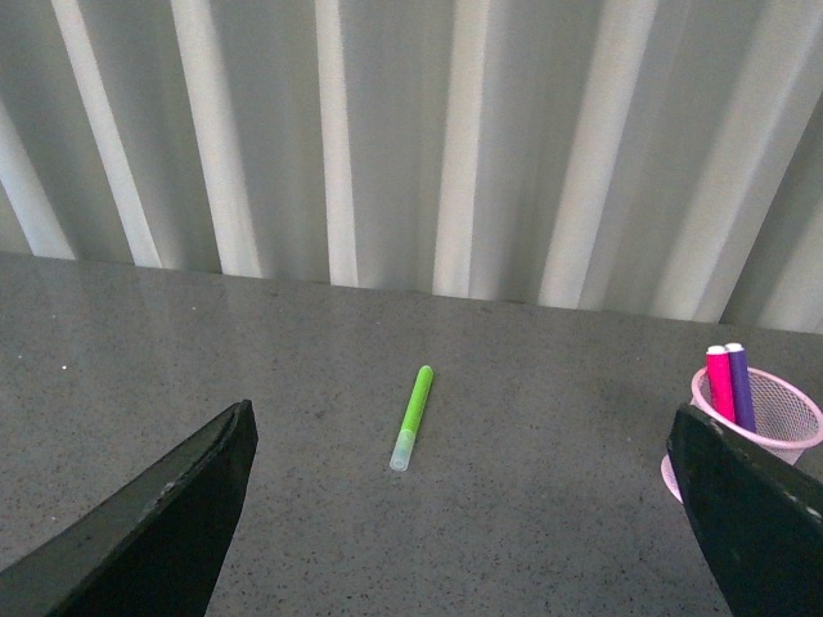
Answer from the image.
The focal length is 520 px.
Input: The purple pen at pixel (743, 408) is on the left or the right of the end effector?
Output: right
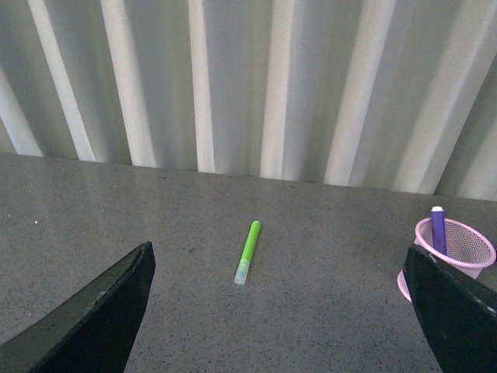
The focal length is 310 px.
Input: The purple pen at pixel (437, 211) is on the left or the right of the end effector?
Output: right
